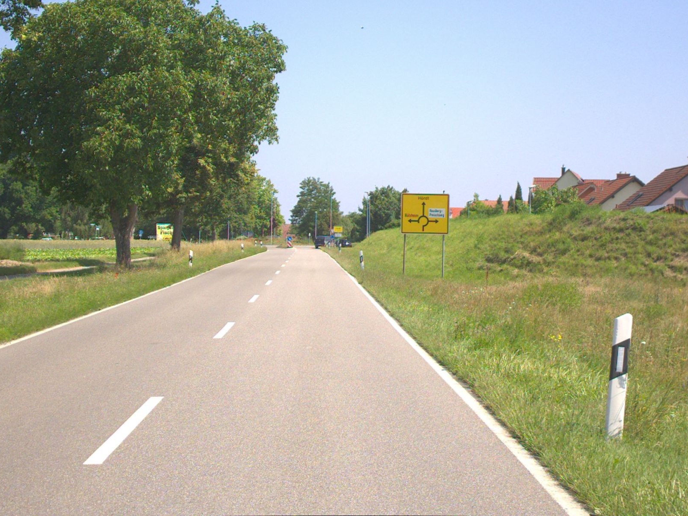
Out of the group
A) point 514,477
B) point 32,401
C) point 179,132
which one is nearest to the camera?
point 514,477

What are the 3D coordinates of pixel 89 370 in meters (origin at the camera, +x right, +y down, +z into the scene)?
(-2.86, 1.26, 16.57)

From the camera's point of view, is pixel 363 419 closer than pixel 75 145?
Yes

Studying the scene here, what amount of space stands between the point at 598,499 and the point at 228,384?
22.7 feet

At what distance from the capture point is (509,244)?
5988 centimetres

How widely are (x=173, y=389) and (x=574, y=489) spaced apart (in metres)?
6.19

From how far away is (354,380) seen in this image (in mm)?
15576

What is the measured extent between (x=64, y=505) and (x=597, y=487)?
3.06 m

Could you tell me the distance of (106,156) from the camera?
198 ft

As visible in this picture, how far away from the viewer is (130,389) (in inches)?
565

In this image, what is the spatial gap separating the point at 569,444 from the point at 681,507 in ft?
8.53

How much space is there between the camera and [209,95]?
183ft

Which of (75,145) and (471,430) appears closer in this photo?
(471,430)

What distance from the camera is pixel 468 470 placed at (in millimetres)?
9730

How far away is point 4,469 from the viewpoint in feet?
31.2

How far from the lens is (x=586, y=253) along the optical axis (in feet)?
180

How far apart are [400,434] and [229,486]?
9.18 feet

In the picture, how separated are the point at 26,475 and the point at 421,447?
9.53 feet

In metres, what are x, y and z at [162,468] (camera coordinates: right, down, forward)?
(-1.16, 1.34, 9.45)

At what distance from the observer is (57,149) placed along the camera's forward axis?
5698 centimetres

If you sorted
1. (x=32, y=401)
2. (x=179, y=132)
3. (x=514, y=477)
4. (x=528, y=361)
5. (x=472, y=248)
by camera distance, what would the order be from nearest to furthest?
(x=514, y=477)
(x=32, y=401)
(x=528, y=361)
(x=179, y=132)
(x=472, y=248)

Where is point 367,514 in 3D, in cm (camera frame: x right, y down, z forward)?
(13, 139, 808)

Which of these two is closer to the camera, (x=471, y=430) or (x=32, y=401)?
(x=471, y=430)
